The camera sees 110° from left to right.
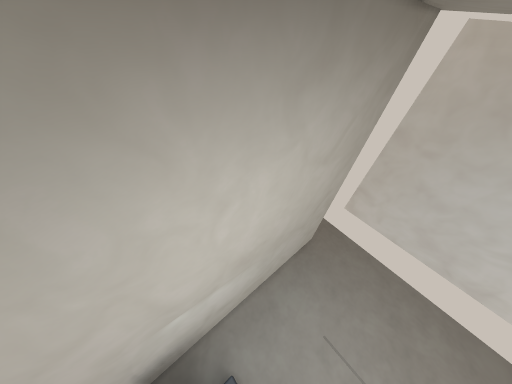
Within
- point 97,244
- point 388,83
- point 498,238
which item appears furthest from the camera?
point 498,238

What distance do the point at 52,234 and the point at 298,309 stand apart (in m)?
2.79

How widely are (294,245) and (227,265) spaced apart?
1.51 meters

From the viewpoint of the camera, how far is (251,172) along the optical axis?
89.0 cm

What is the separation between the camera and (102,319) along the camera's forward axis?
0.80 meters

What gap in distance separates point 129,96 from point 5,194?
1.053 ft

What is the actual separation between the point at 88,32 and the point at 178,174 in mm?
374

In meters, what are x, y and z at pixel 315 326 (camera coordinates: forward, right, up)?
(2.390, 0.789, -1.782)

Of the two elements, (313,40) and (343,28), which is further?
(343,28)

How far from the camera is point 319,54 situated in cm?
72.4

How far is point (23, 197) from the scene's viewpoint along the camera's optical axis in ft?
1.29

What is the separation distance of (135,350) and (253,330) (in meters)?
1.52

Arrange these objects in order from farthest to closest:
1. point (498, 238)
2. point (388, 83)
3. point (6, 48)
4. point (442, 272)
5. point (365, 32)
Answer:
point (442, 272) → point (498, 238) → point (388, 83) → point (365, 32) → point (6, 48)

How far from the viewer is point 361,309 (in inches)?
101.37

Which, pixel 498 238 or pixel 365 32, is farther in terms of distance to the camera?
pixel 498 238

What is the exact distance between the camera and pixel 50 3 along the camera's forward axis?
11.06 inches

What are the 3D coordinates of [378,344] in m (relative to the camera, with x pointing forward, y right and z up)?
(2.308, 1.568, -1.952)

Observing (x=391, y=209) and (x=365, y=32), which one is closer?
(x=365, y=32)

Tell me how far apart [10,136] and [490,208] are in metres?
3.92

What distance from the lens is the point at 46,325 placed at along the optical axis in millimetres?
625

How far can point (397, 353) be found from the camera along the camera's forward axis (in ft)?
7.41

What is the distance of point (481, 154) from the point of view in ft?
7.02

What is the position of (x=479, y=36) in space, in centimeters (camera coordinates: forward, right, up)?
(182.5, 226.2, 157.4)
